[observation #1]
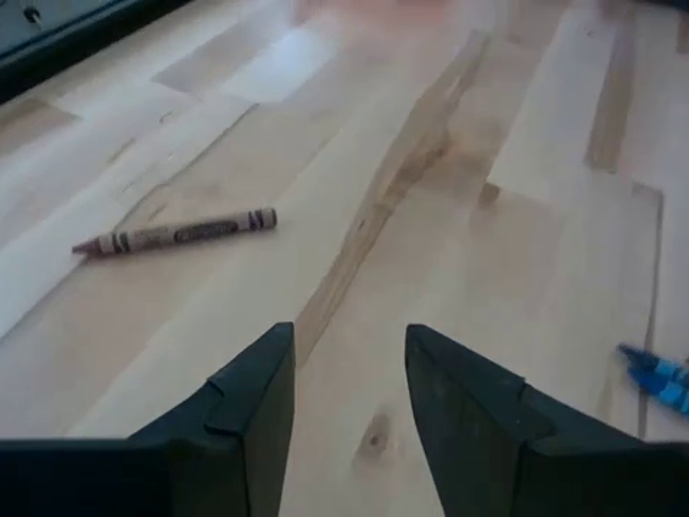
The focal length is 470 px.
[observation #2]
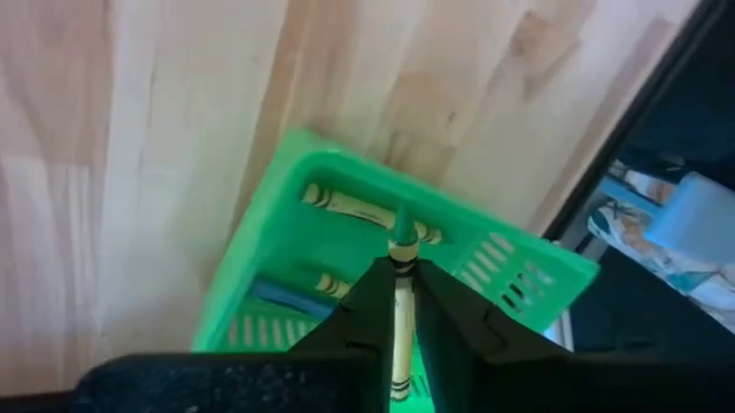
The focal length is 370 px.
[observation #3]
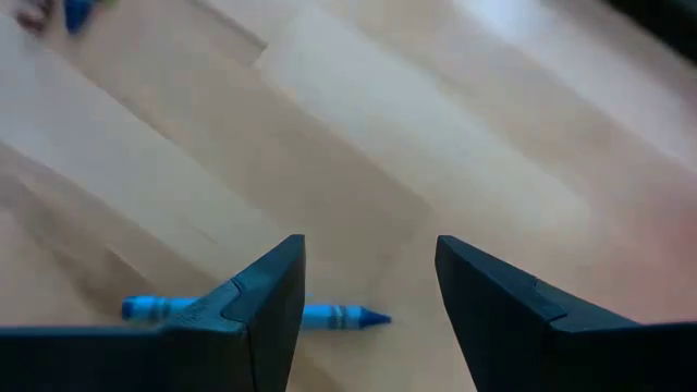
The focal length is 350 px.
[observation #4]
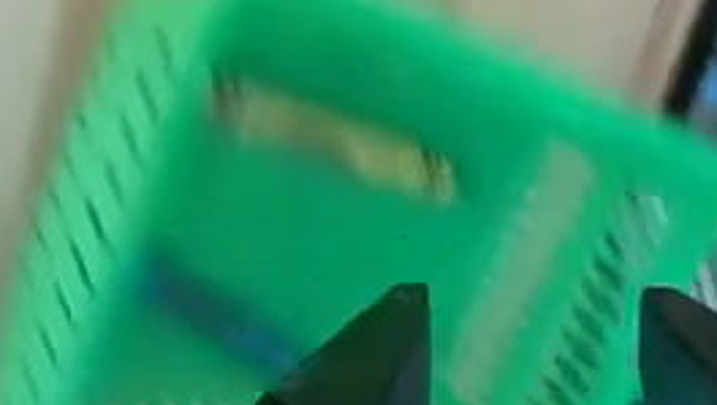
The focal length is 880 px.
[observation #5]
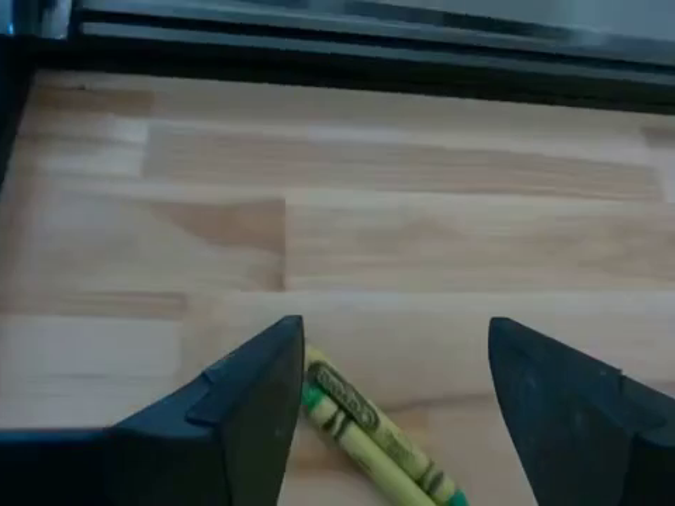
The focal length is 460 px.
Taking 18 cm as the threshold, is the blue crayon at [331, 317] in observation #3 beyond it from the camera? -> nope
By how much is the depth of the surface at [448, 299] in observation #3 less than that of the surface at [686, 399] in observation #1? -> 7.8 cm
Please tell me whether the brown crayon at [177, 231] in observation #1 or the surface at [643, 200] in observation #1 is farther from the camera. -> the surface at [643, 200] in observation #1
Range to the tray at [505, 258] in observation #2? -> 18.2 cm
